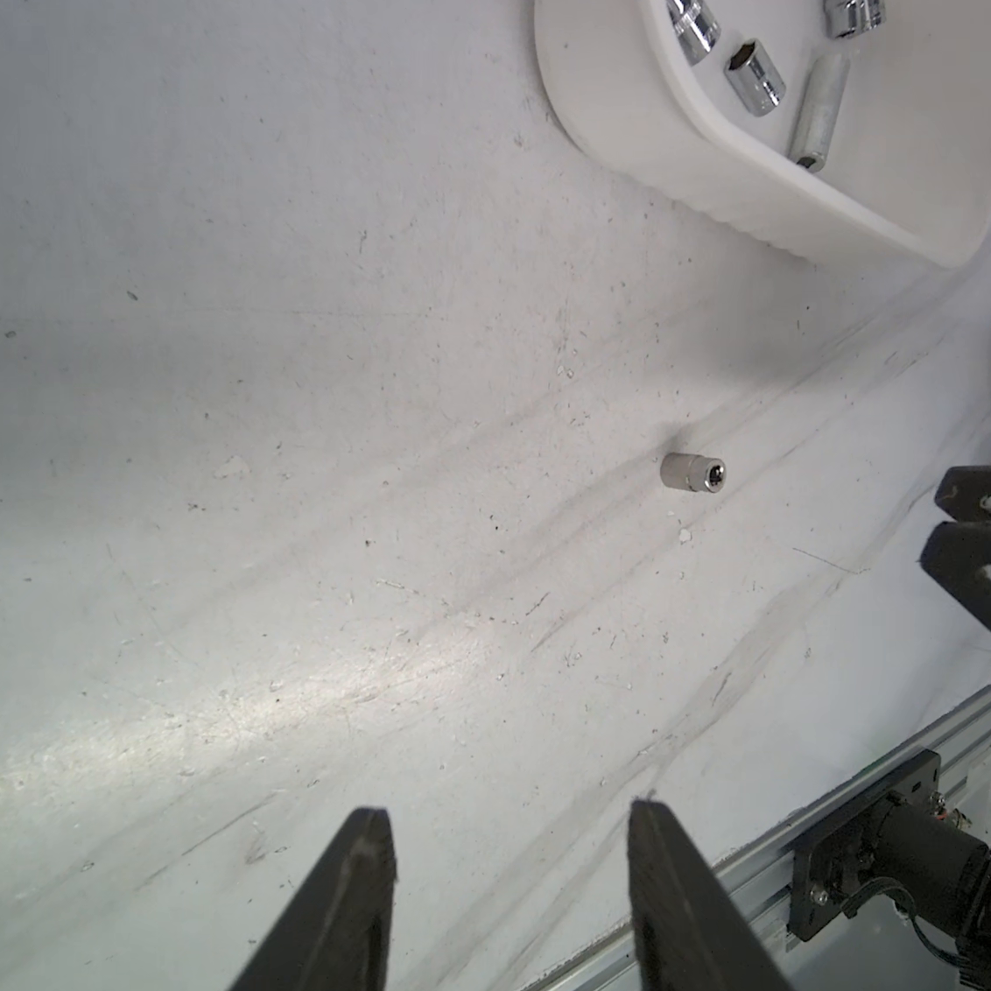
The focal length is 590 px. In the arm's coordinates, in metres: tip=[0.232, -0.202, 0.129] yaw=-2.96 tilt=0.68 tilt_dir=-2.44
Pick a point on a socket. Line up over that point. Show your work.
Socket: pixel (691, 472)
Where the gripper would land: (281, 616)
Offset right in the picture ≈ 0.176 m
Offset up in the picture ≈ 0.032 m
Picture right, in the arm's axes = (cos(yaw), sin(yaw)) = (cos(-2.96), sin(-2.96)) = (-0.984, -0.181)
Picture up, in the arm's axes = (-sin(yaw), cos(yaw)) = (0.181, -0.984)
Move = offset right · picture right + offset up · picture up = 0.176 · (-0.984, -0.181) + 0.032 · (0.181, -0.984) = (-0.167, -0.063) m
New position = tip + move = (0.232, -0.202) + (-0.167, -0.063) = (0.065, -0.265) m
Length of the move = √((-0.167)² + (-0.063)²) = 0.178 m
Lined up to begin with (within 0.02 m)? 0.178 ≥ 0.02, so no
